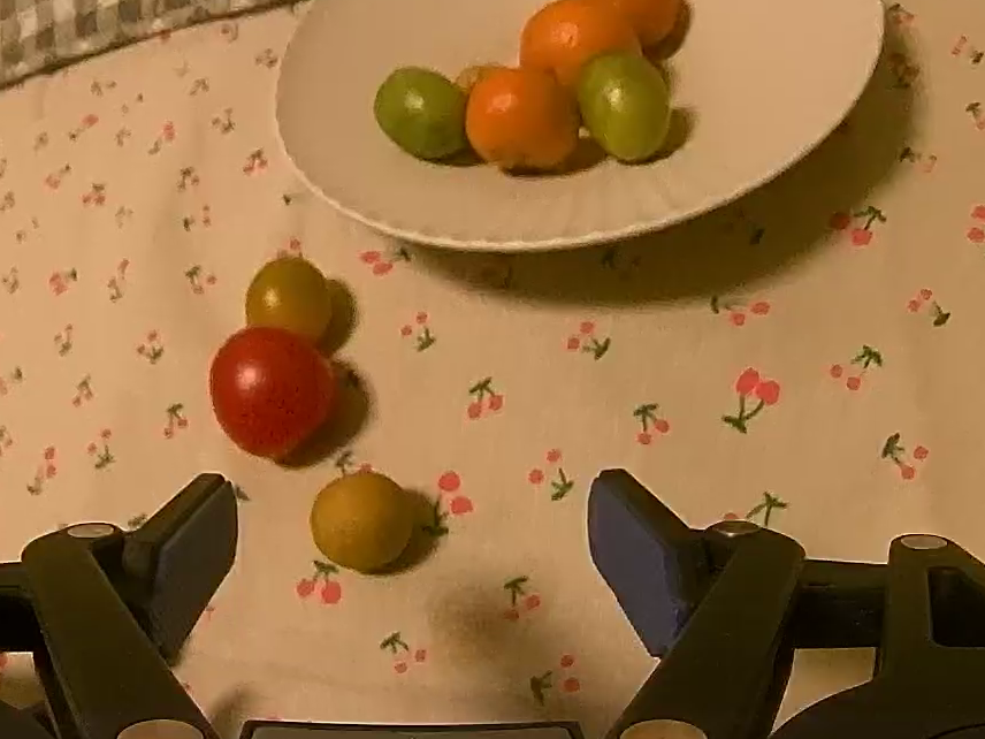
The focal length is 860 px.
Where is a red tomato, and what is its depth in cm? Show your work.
Pixel: (269, 379)
Endpoints: (224, 344), (313, 433)
Size in pixels = √((313 − 224)² + (433 − 344)²) = 126 px
True size ≈ 3.7 cm
Distance from the camera = focal length × true size ÷ size in pixels = 860 × 3.7 ÷ 126 = 25.3 cm
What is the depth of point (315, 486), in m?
0.25
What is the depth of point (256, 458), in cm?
25.9
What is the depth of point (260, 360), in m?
0.24
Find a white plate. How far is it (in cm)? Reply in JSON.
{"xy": [787, 20], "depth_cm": 26.4}
